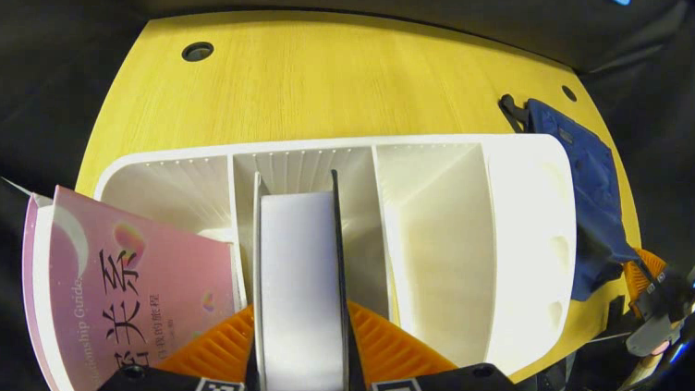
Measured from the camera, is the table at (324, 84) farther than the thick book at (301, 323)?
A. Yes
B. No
A. Yes
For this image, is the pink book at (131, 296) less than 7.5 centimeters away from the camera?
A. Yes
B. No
B. No
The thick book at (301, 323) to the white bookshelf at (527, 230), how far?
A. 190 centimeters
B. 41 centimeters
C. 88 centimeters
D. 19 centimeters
D. 19 centimeters
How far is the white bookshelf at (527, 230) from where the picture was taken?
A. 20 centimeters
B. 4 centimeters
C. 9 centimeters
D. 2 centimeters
A. 20 centimeters
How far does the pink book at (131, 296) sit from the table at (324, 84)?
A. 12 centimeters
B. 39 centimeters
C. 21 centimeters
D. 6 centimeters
B. 39 centimeters
